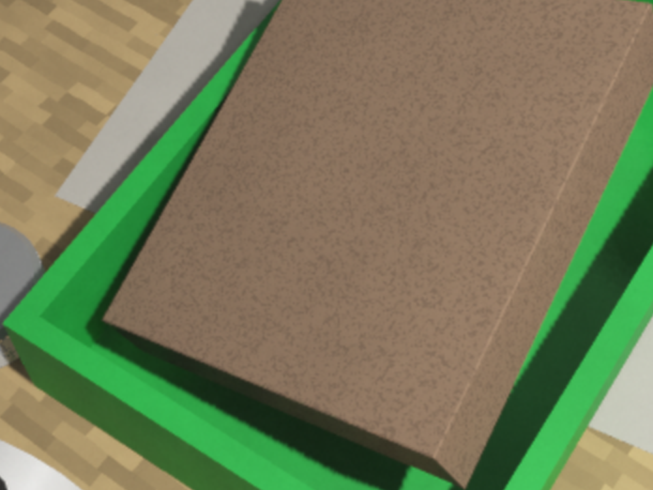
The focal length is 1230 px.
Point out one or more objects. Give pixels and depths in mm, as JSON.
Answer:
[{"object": "box", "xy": [393, 201], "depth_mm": 579}]

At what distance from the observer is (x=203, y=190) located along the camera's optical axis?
0.628 m

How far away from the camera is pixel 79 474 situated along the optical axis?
25.13 inches

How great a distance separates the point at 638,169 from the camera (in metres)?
0.730

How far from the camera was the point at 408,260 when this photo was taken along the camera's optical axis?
1.840 feet

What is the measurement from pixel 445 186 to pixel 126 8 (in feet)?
1.071

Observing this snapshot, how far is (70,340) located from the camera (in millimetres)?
595

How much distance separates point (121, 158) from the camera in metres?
0.742

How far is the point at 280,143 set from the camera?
0.622 m

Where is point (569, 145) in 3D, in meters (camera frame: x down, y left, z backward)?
(-0.044, -0.107, -0.556)

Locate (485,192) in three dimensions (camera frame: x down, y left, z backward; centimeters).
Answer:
(-2.4, -7.1, -56.1)

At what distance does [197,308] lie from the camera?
1.950 ft
